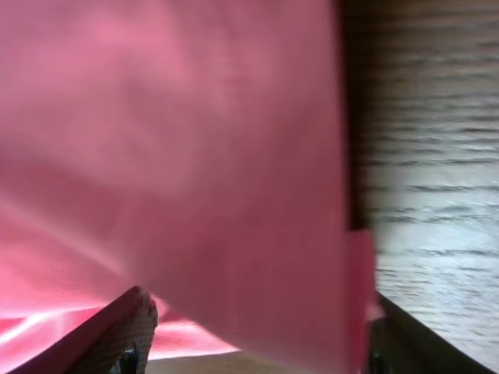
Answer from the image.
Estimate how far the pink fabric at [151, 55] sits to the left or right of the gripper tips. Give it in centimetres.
1.9 cm left to line up with the pink fabric at [151, 55].
